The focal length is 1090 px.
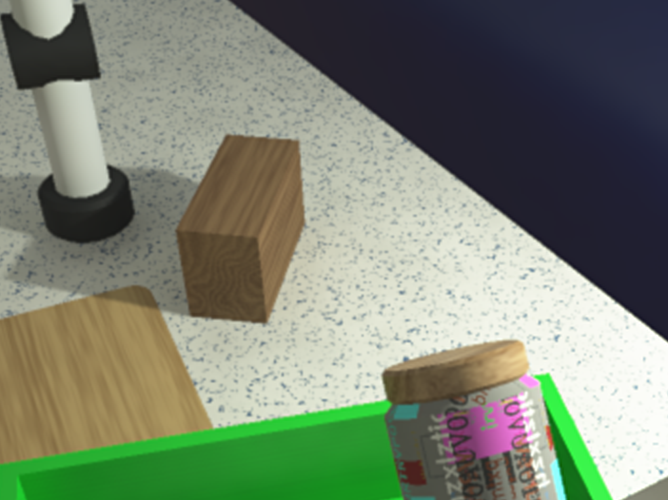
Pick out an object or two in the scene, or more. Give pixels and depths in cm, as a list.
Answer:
- block [242,229]: 73.2 cm

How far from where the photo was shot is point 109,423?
694 millimetres

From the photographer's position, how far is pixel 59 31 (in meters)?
0.77

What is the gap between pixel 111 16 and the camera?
118.6 cm

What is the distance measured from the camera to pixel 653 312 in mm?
901

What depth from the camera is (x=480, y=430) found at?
17.07 inches
